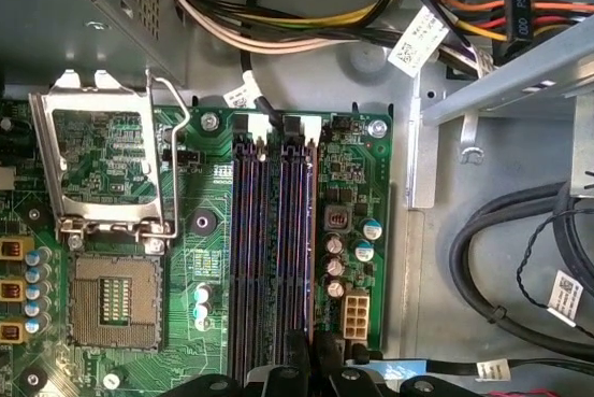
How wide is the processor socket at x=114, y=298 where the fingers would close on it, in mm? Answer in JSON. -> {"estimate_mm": 40}
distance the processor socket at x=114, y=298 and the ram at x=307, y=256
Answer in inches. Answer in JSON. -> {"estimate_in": 3.5}
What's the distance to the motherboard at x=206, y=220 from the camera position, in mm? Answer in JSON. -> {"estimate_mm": 186}
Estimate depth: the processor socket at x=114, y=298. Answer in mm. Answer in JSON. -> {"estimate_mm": 188}
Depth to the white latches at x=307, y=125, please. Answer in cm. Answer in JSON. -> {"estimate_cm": 16.7}
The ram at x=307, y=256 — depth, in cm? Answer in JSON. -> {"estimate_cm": 17.3}
